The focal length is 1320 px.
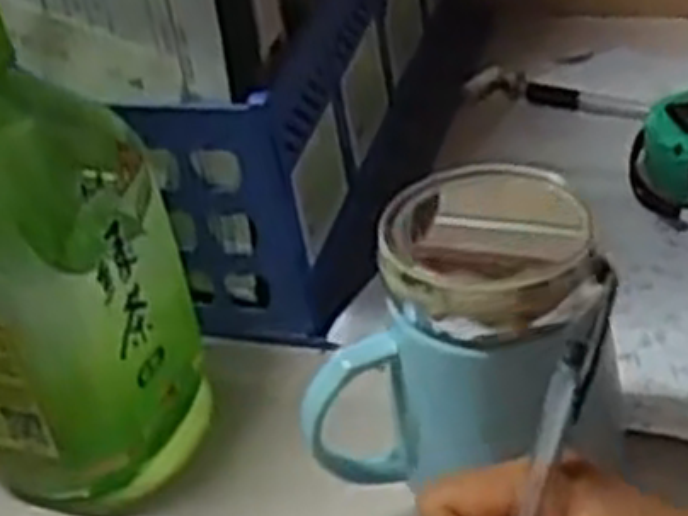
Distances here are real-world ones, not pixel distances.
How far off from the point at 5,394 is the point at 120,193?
0.089 meters

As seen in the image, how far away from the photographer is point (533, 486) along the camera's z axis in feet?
1.325

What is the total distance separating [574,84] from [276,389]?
0.276 meters

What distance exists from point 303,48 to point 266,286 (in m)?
0.111

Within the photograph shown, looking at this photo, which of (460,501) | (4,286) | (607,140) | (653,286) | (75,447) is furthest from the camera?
(607,140)

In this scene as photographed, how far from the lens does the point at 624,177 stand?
0.679 m

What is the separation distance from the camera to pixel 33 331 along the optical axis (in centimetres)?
49.0

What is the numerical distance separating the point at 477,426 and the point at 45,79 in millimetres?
227

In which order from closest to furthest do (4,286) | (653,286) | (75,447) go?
1. (4,286)
2. (75,447)
3. (653,286)

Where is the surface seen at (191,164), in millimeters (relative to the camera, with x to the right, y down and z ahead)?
(-64, -39, 564)

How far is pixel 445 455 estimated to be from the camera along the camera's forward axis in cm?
50.2

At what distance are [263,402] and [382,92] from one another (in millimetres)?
174

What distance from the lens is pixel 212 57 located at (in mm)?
525

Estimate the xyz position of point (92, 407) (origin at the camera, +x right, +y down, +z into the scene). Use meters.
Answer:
(-0.098, 0.059, 0.521)

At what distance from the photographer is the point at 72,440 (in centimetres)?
52.3

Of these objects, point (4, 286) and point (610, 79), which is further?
point (610, 79)

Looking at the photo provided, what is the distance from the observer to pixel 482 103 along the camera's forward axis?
29.53 inches

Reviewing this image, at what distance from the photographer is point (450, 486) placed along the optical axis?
16.16 inches

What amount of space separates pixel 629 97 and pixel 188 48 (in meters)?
0.297

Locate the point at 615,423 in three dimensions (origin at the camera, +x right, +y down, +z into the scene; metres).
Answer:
(0.112, 0.068, 0.534)

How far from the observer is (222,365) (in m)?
0.607

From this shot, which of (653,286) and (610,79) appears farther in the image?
(610,79)

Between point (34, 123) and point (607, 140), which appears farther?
point (607, 140)
